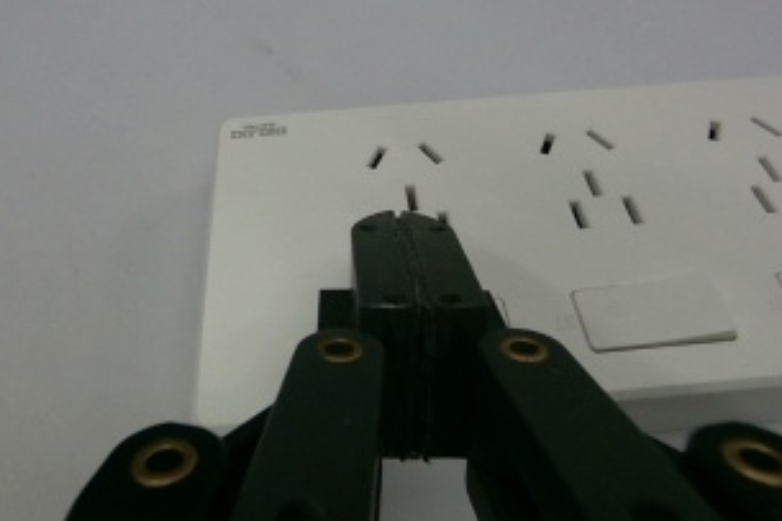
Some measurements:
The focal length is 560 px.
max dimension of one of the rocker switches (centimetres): 2.9
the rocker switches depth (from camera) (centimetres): 11.2
